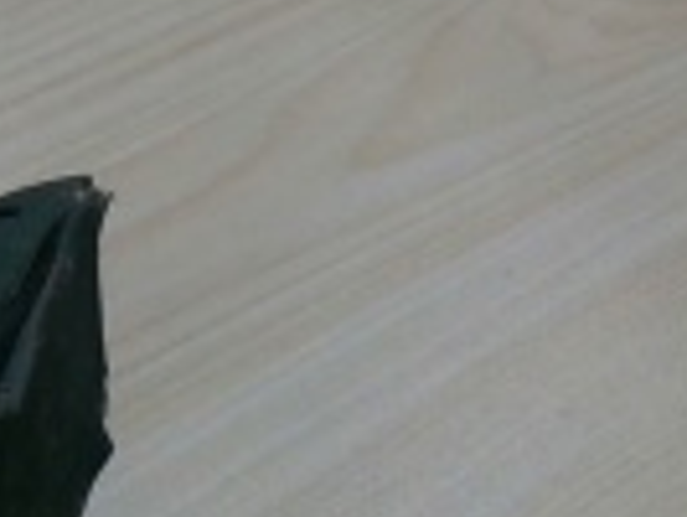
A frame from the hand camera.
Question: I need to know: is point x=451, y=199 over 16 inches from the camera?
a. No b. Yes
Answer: a. No

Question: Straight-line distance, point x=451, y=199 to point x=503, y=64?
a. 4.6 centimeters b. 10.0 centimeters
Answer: a. 4.6 centimeters

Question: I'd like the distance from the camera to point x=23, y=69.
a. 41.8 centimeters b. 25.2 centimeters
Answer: b. 25.2 centimeters

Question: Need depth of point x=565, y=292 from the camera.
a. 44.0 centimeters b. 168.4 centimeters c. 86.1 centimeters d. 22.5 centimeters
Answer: d. 22.5 centimeters

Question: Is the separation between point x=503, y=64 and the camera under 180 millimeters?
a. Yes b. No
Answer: b. No

